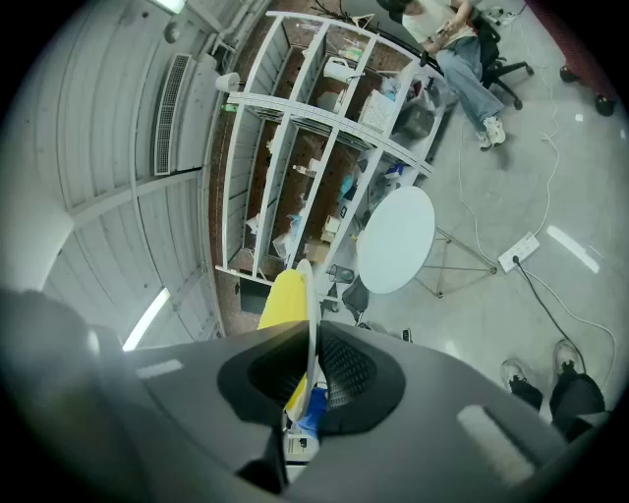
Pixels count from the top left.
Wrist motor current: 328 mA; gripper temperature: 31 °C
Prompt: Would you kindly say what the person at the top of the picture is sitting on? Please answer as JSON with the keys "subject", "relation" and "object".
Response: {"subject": "person", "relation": "on", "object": "chair"}

Prompt: By how much does the camera's distance to the point at x=442, y=205 exceed its distance to the table at pixel x=396, y=241? Tell me briefly.
Response: I'd say 0.41 meters.

Prompt: If I'm looking through this camera, how far away is the point at x=341, y=144? Tell me briefly.
Response: It's roughly 1.53 meters from the lens.

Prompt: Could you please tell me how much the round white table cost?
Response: I'm afraid I can't tell the table's price from the photo.

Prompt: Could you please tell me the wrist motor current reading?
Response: 328 mA

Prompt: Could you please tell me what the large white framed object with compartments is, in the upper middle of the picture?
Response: It is a shelving unit with various items on its shelves.

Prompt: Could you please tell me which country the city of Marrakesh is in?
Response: Morocco

